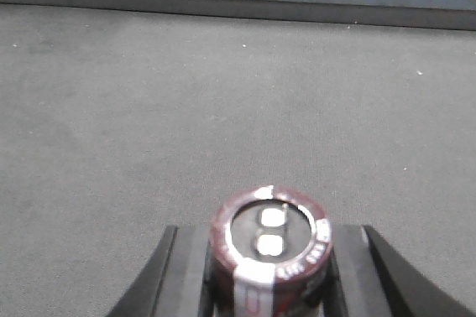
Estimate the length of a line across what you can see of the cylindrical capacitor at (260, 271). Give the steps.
True span ≈ 2.6 cm
Edge pixels: (213, 271), (326, 271)
Span in pixels = 326 - 213 = 113 px
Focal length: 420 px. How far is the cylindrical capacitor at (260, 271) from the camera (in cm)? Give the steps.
Distance = focal length · true span / span in pixels = 420 · 2.6 / 113 = 9.7 cm
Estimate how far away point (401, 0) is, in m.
0.765
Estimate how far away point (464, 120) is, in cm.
58.3
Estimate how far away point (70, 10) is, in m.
0.838
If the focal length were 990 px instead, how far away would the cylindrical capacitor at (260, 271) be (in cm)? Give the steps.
Distance = focal length · true span / span in pixels = 990 · 2.6 / 113 = 22.8 cm
